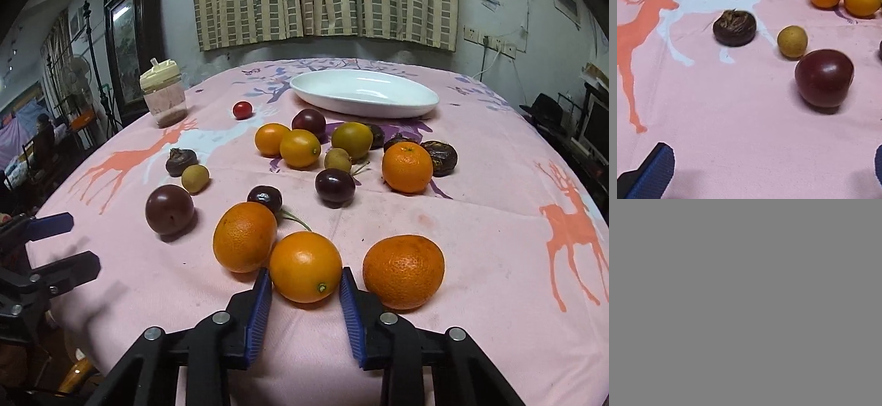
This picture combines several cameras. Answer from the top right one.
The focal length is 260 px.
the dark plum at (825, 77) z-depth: 6 inches
